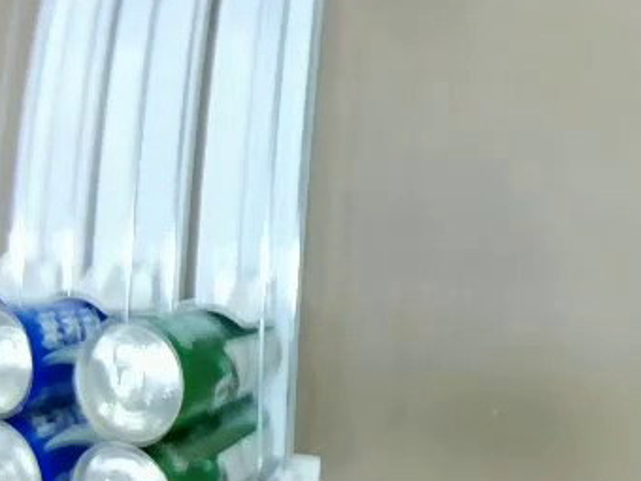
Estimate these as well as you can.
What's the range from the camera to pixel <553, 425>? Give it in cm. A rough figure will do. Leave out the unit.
36
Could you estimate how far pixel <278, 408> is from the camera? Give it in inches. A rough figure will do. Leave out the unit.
15
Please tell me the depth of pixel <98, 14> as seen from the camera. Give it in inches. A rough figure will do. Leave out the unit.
17
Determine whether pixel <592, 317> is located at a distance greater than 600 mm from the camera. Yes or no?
No.
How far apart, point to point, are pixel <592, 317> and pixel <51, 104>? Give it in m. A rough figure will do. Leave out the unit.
0.37
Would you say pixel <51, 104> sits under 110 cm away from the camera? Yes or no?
Yes.
